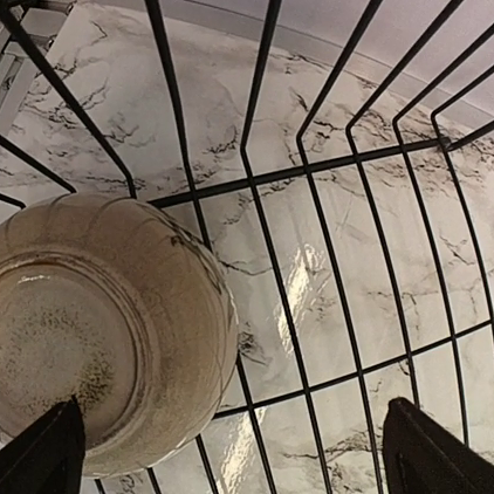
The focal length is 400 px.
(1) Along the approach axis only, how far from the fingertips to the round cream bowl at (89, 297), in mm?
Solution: 22 mm.
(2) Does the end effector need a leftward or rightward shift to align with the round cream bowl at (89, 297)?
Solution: Left.
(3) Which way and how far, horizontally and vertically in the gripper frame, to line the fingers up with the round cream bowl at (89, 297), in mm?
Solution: Left by 39 mm; up by 25 mm.
